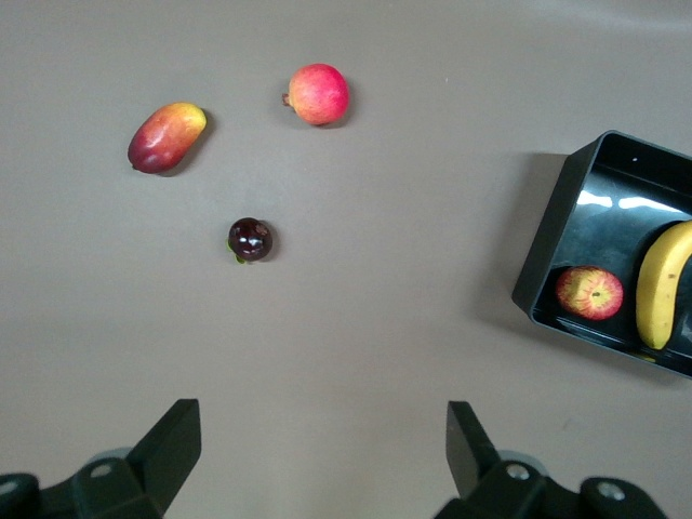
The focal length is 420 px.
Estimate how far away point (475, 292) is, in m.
0.60
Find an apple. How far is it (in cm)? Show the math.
Pixel: (589, 293)
Opposite edges: (581, 317), (598, 267)
Apparent size = sqrt((598 - 581)^2 + (317 - 267)^2) = 53 px
True size ≈ 6.8 cm
Distance = focal length * true size / apparent size = 420 * 6.8 / 53 = 53.9 cm
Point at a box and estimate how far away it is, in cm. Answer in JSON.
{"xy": [562, 226], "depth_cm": 49.8}
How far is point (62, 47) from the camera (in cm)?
60.6
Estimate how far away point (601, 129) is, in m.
0.57
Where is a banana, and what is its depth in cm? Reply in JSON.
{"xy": [662, 287], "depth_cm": 54.5}
